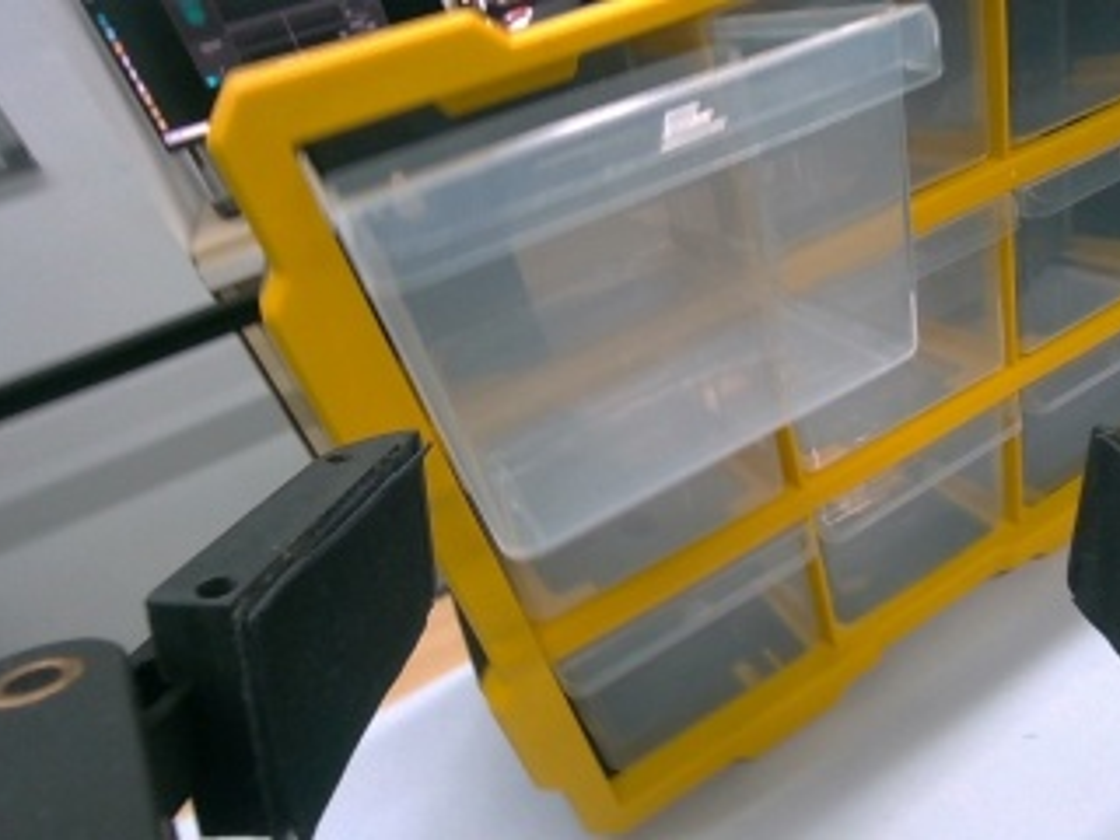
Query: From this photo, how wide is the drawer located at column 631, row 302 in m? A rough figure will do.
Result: 0.11
